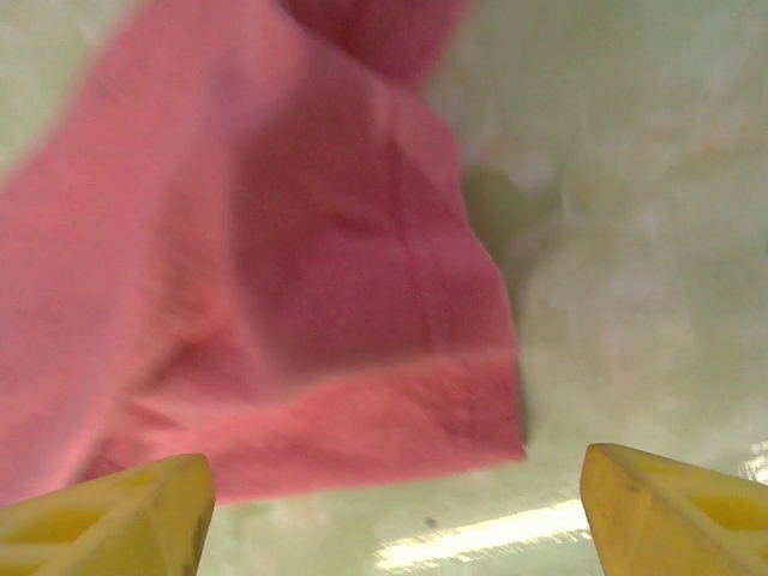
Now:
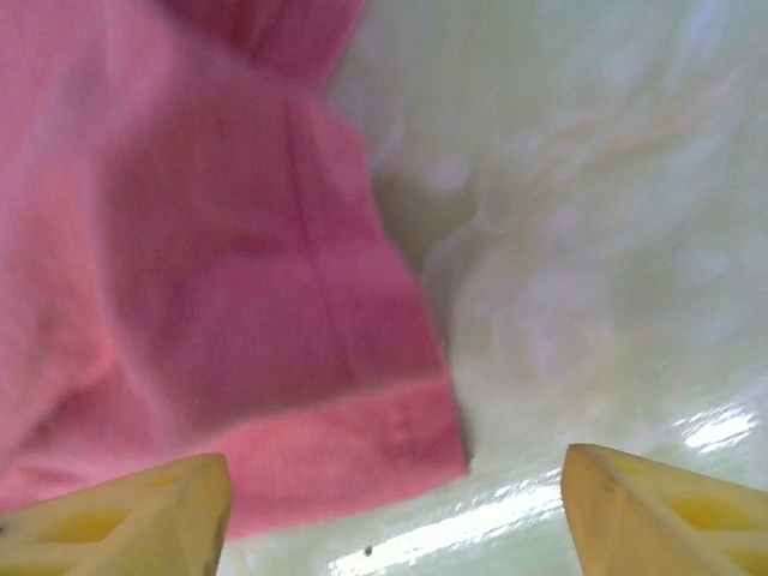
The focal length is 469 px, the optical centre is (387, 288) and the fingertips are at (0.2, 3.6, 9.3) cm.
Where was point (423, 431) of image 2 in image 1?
[486, 411]
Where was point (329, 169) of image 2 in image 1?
[423, 161]
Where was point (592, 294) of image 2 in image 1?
[672, 292]
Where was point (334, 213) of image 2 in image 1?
[425, 200]
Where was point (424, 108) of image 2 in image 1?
[515, 107]
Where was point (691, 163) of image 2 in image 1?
out of view
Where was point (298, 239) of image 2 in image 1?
[392, 221]
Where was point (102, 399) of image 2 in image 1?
[211, 351]
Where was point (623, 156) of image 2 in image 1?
[714, 158]
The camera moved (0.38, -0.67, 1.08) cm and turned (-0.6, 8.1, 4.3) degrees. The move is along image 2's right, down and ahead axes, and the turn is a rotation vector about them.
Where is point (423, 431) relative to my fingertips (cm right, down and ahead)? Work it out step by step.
Same point in image 1: (486, 411)
Lens distortion: small
Without the rotation = (486, 411) rotated by (0.6, -8.1, -4.3) degrees = (427, 398)
Parallax in y = 398 - 431 = -33 px
Pixels from centre = 398 - 288 = 110 px
Depth = (focal length * move down - pixels from centre * move ahead) / parallax = (469 * (-0.67) - 110 * 1.08) / (-33) = (-314.23 - 118.8) / (-33) = -433.03 / (-33) = 13.1 cm
Right of the camera = (x - centre x) * depth / focal length = (423 - 387) * 13.1 / 469 = 1.0 cm
Down from the camera = (y - centre y) * depth / focal length = (431 - 288) * 13.1 / 469 = 4.0 cm
Offset = (right, down, depth) - fingertips = (1.0, 4.0, 13.1) - (0.2, 3.6, 9.3) = (0.8, 0.4, 3.8) cm
Is that point where the fingertips would close? no
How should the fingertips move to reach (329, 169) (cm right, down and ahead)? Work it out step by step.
Same point in image 1: (423, 161)
Lens distortion: small
Without the rotation = (423, 161) rotated by (0.6, -8.1, -4.3) degrees = (347, 156)
Parallax in x = 347 - 329 = 18 px
Pixels from centre = 347 - 387 = -40 px
Depth = (focal length * move right - pixels from centre * move ahead) / parallax = (469 * 0.38 - (-40) * 1.08) / 18 = (178.22 - (-43.2)) / 18 = 221.42 / 18 = 12.3 cm
Right of the camera = (x - centre x) * depth / focal length = (329 - 387) * 12.3 / 469 = -1.5 cm
Down from the camera = (y - centre y) * depth / focal length = (169 - 288) * 12.3 / 469 = -3.1 cm
Offset = (right, down, depth) - fingertips = (-1.5, -3.1, 12.3) - (0.2, 3.6, 9.3) = (-1.7, -6.7, 3.0) cm
Is that point where the fingertips would close? no
